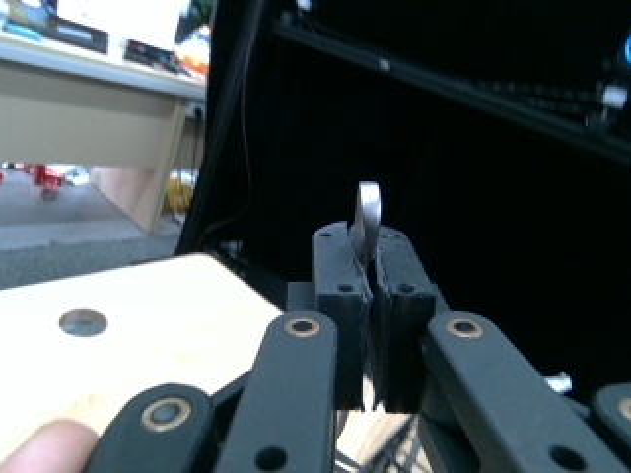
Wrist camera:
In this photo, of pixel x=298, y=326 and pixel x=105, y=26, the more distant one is pixel x=105, y=26.
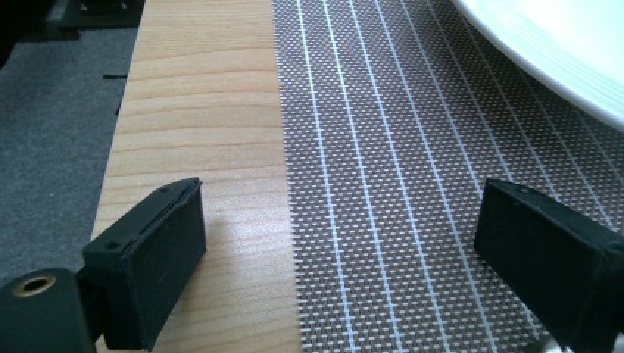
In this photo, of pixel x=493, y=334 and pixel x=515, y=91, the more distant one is pixel x=515, y=91.
